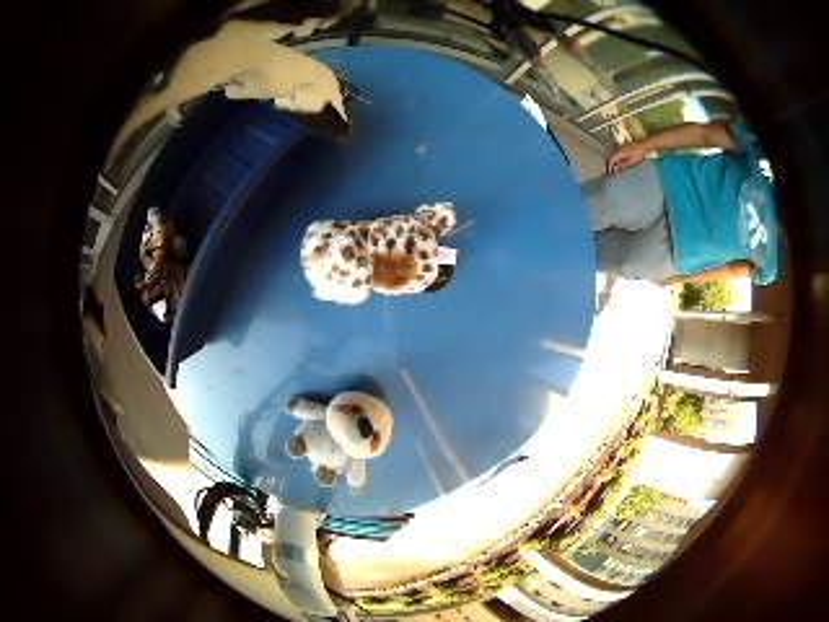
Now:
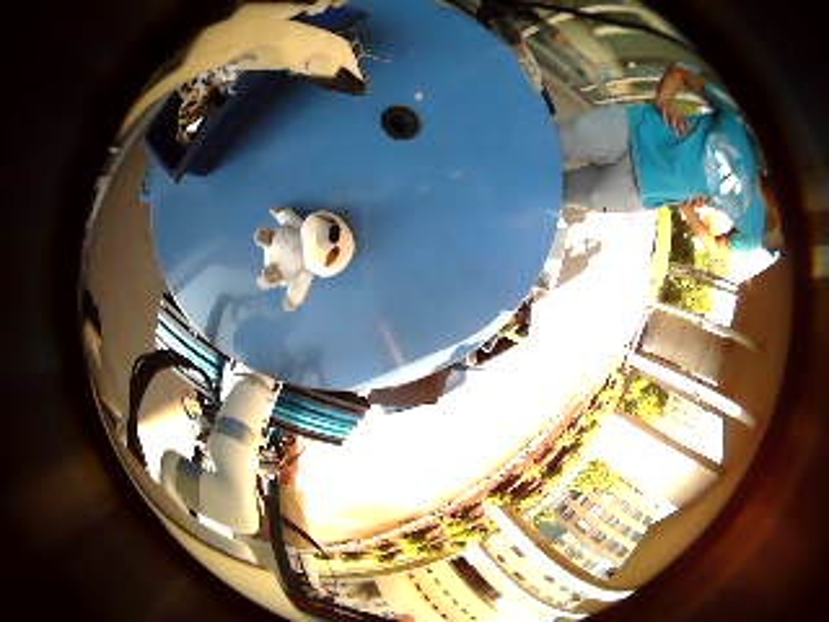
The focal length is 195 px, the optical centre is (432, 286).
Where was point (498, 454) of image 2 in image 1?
[535, 503]
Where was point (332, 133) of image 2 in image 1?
hidden
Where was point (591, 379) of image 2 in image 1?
[627, 409]
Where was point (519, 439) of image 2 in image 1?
[556, 486]
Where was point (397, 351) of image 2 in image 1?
[443, 487]
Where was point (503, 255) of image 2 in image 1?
[547, 377]
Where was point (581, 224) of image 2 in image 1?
hidden
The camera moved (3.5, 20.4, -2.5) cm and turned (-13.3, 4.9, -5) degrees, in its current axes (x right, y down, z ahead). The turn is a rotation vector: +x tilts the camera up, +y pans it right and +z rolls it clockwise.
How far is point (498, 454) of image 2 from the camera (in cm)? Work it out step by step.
Match in image 1: (535, 503)
Lens distortion: too large to triangulate
Estimated depth: about 254.3 cm
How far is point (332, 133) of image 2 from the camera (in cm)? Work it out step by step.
Match in image 1: hidden, so can't triangulate
Estimated depth: about 24.4 cm
